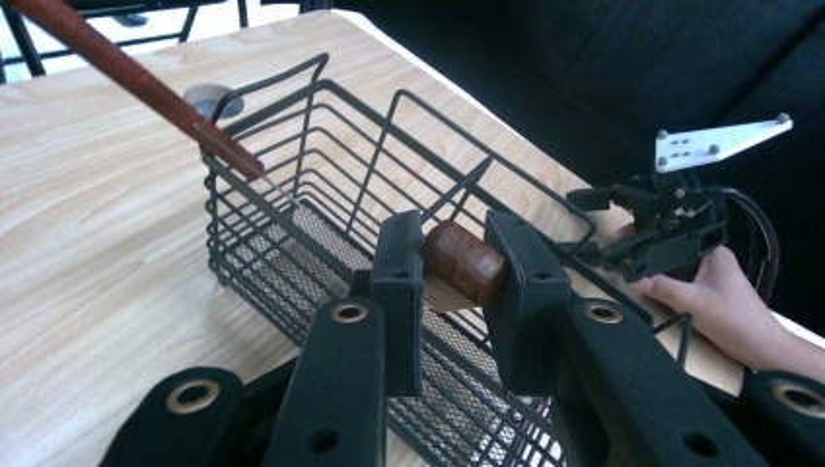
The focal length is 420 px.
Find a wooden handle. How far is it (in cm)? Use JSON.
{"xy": [466, 261], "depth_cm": 8.9}
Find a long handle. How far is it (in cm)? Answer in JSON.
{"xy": [102, 53], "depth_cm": 12.5}
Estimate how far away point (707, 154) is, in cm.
30.3
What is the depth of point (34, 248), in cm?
24.8
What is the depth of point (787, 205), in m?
1.032
